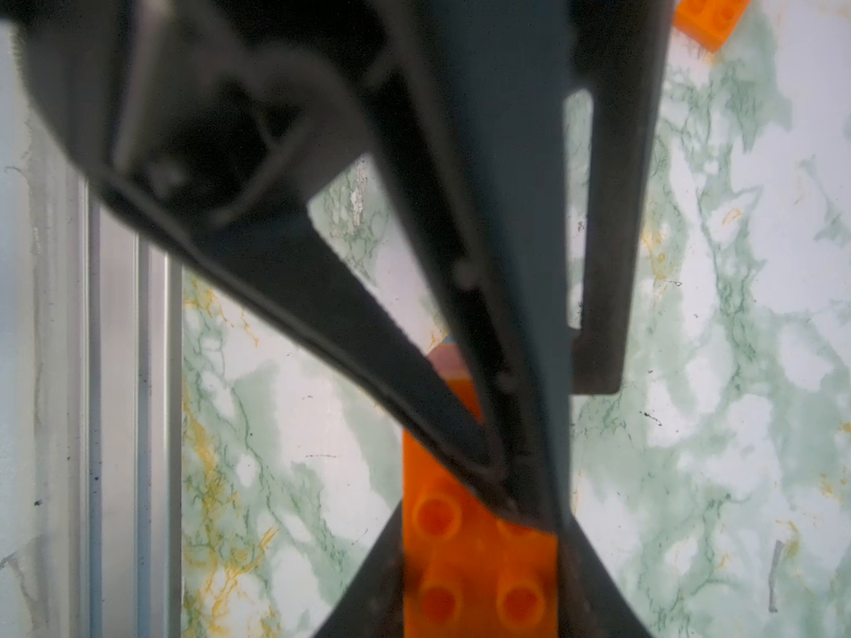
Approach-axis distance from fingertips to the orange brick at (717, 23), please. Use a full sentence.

The remaining forward travel before the fingers are even with the orange brick at (717, 23) is 173 millimeters.

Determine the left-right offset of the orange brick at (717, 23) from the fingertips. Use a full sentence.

For the fingers to line up with the orange brick at (717, 23), the hand should shift 125 millimeters right.

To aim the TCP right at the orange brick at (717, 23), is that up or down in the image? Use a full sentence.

Aiming the end effector at the orange brick at (717, 23) requires, in the camera image, a move up.

